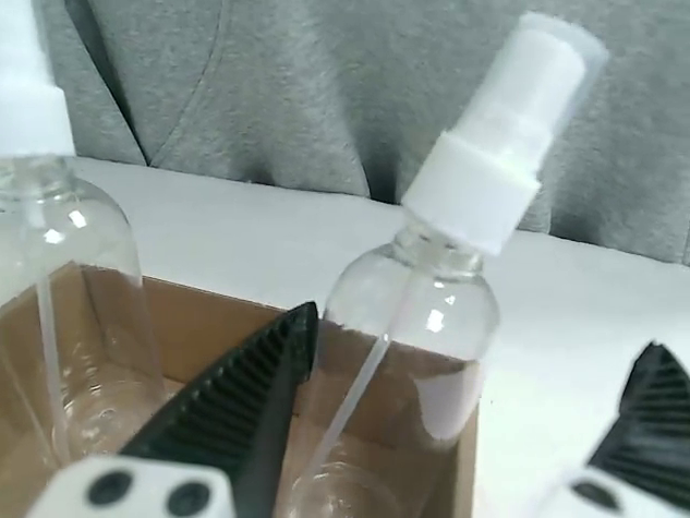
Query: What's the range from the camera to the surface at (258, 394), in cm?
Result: 10.1
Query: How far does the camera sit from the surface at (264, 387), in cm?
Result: 10.3
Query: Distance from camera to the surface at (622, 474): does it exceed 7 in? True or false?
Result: false
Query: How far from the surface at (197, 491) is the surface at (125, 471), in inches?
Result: 0.5
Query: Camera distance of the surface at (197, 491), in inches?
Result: 2.9
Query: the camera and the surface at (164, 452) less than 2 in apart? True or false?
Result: false
